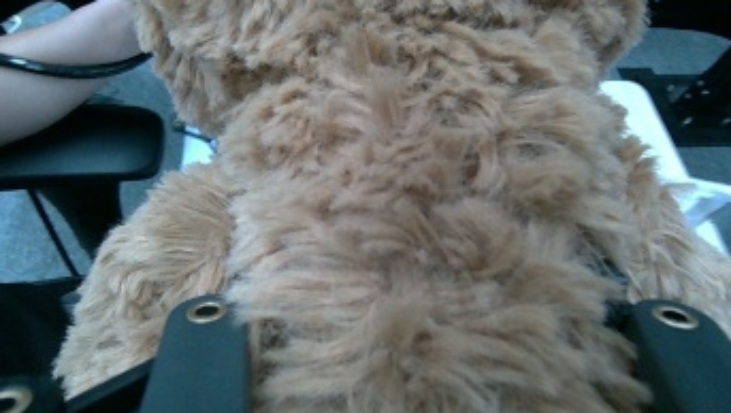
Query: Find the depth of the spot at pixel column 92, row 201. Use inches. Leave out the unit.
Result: 21.1
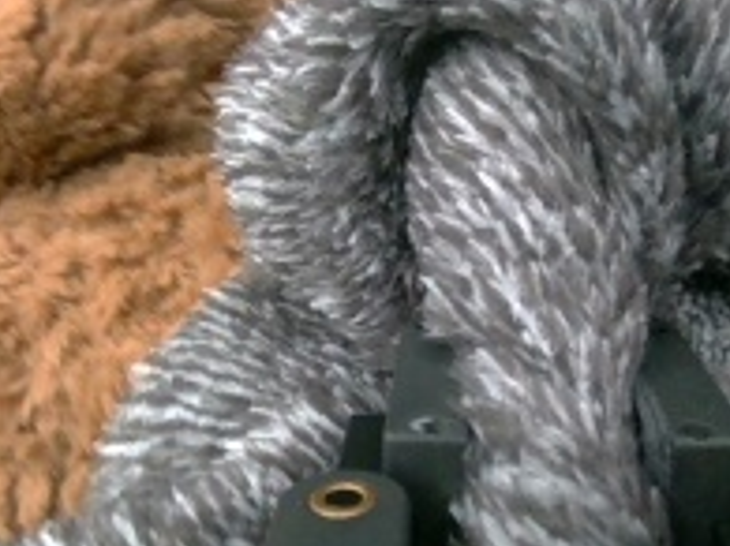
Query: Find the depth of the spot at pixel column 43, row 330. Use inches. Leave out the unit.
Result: 6.9
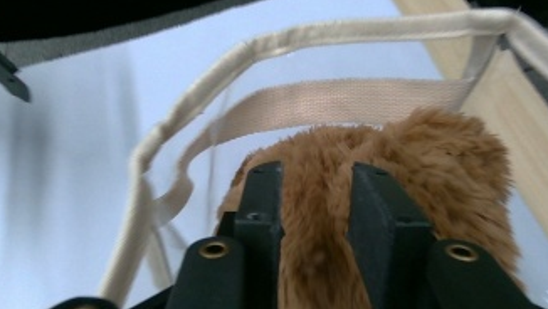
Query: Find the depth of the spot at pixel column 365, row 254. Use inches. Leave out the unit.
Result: 3.4
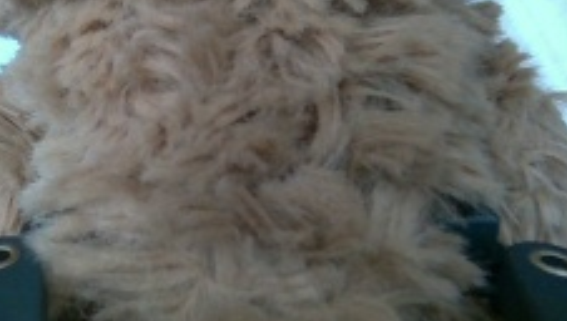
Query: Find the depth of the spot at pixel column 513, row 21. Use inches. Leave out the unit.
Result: 13.4
